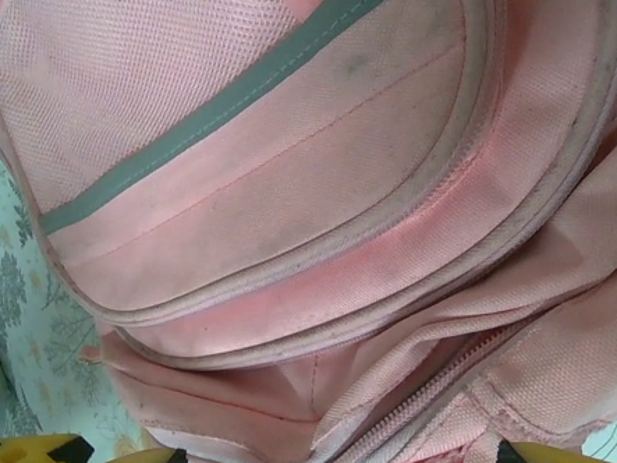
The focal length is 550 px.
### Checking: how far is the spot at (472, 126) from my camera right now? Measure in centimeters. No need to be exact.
13 centimeters.

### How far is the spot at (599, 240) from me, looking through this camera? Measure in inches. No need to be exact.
Estimated at 5 inches.

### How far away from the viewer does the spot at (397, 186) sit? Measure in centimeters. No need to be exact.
Its depth is about 14 centimeters.

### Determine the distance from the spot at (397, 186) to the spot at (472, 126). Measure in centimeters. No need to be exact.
About 2 centimeters, straight-line.

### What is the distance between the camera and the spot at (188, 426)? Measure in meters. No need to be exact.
It's about 0.19 meters away.

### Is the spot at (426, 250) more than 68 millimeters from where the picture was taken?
Yes.

